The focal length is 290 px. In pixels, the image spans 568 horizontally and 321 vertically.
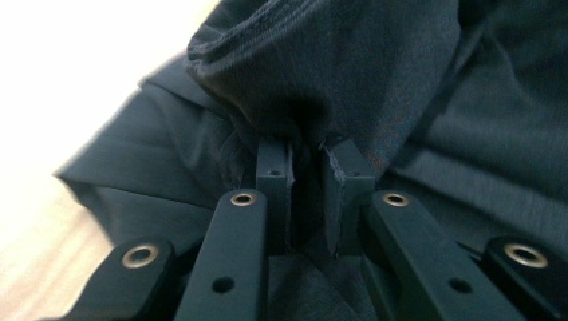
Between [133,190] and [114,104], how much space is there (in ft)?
0.270

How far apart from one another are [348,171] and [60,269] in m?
0.145

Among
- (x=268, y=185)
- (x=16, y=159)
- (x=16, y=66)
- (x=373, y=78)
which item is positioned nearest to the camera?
(x=268, y=185)

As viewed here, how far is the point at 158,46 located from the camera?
0.730 ft

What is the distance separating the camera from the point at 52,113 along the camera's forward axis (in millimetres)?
191

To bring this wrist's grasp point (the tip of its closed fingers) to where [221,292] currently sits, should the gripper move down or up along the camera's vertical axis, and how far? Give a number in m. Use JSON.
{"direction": "down", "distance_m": 0.022}

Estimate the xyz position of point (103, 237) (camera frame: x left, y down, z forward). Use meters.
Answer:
(0.089, 0.038, 0.142)

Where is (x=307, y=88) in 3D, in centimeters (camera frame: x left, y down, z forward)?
(-0.7, -2.3, 9.4)

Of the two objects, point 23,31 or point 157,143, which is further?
point 23,31

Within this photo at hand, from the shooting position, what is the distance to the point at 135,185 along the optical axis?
0.144 m

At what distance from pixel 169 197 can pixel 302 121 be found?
7.8cm

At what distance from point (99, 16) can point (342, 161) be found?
26.6 centimetres

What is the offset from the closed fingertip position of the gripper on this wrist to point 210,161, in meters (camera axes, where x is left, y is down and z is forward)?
(0.047, -0.002, 0.035)

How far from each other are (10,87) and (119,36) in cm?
8.3

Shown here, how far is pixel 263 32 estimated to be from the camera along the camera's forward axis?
3.35 inches

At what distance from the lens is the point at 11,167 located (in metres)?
0.170

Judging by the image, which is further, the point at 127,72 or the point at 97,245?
the point at 127,72

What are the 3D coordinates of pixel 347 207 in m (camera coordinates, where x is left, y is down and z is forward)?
(-0.018, 0.013, 0.082)

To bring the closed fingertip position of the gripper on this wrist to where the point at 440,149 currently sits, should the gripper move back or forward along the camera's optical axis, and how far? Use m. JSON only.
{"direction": "forward", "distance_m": 0.044}

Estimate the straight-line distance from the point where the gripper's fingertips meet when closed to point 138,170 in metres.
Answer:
0.094

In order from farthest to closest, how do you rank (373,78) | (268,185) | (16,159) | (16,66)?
(16,66) → (16,159) → (373,78) → (268,185)

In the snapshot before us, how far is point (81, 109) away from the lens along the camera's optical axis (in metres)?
0.192

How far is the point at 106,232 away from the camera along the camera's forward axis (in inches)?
5.42

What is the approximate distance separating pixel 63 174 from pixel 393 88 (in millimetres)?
172

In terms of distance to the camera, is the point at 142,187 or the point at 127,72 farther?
the point at 127,72

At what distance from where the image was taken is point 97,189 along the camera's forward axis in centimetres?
14.6

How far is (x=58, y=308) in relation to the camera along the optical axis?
129 millimetres
